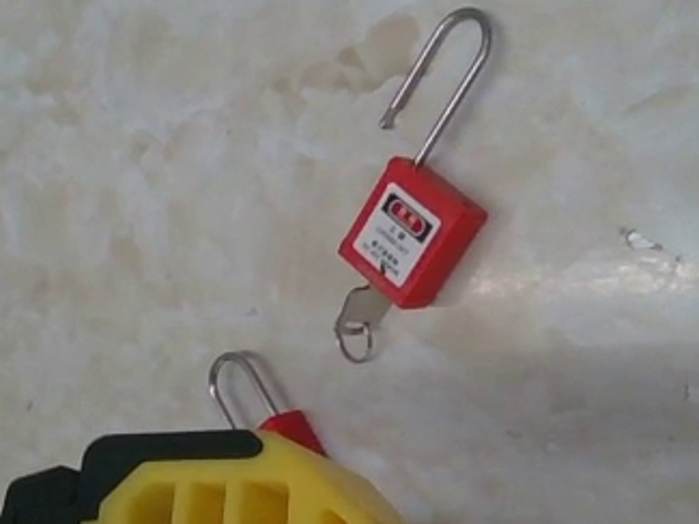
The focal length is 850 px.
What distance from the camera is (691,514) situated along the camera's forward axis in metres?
0.28

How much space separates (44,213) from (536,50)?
30.0 centimetres

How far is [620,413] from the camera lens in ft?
0.96

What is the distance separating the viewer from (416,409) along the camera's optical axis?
34.0 centimetres

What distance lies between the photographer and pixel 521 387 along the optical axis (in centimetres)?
31.3

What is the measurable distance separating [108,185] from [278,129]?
4.66 inches

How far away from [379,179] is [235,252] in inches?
3.94

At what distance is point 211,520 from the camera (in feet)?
0.51

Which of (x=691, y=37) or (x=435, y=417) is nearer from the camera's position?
(x=691, y=37)

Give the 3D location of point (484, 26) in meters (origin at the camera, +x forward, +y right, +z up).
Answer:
(0.318, 0.050, 0.086)

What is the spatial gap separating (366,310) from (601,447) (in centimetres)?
11.0

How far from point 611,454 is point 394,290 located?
3.88 inches

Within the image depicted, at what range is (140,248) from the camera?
43.6cm

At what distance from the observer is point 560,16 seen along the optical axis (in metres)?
0.30

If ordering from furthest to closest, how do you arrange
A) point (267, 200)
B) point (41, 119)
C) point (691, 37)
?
point (41, 119)
point (267, 200)
point (691, 37)

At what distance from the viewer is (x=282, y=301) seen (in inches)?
14.99

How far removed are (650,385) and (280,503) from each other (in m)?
0.17

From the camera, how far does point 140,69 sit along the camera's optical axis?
1.416 feet

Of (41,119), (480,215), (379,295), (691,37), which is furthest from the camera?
(41,119)

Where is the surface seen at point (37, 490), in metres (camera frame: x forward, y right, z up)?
(0.170, -0.064, -0.047)

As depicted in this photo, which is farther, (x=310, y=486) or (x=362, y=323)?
(x=362, y=323)

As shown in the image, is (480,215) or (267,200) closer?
(480,215)

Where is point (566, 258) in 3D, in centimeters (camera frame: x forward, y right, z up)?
(30.3, 7.7, 0.1)
